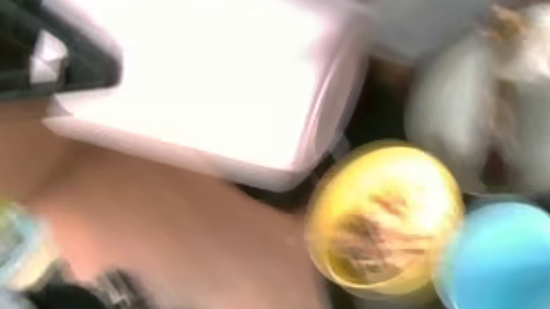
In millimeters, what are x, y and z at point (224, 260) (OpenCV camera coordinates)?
(-50, 109, 616)

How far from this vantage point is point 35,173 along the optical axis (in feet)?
3.276

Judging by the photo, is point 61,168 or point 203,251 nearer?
point 203,251

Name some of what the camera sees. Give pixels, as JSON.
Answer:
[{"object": "pink cup", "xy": [210, 44]}]

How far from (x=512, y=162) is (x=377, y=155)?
10.7cm

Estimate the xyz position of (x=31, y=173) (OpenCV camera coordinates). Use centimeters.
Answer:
(-40.0, 3.1, 99.5)

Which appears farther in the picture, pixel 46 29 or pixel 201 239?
pixel 201 239

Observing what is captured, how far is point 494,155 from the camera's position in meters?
0.470

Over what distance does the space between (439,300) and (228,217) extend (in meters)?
0.276

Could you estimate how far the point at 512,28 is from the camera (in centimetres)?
48.3

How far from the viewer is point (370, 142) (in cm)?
56.2

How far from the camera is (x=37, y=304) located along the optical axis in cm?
45.6

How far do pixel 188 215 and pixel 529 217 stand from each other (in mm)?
436

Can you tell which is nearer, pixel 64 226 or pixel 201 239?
pixel 201 239

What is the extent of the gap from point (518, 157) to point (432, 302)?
0.132m

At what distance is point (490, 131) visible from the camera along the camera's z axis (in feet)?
1.586

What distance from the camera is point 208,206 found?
683 mm

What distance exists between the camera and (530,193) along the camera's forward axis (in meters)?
0.426
